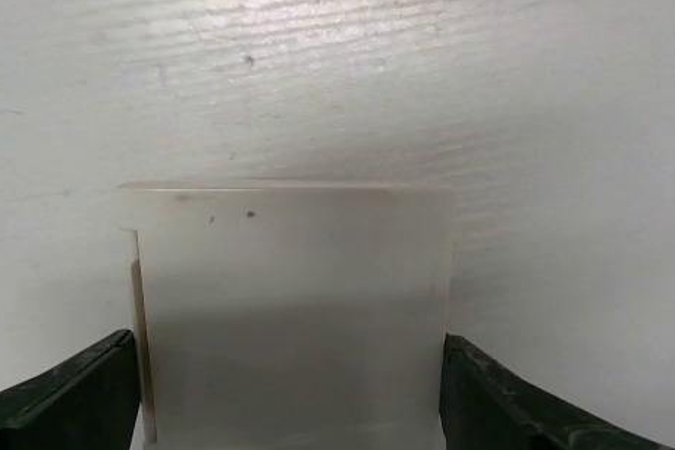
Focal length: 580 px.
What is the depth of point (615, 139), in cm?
15.4
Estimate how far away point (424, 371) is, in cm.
14.6
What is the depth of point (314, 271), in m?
0.137
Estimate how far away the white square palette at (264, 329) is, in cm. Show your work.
True size ≈ 7.4 cm
Endpoints: (146, 329), (445, 329)
Size in pixels = 445 − 146 = 299 px
Depth = focal length × true size ÷ size in pixels = 580 × 7.4 ÷ 299 = 14.4 cm
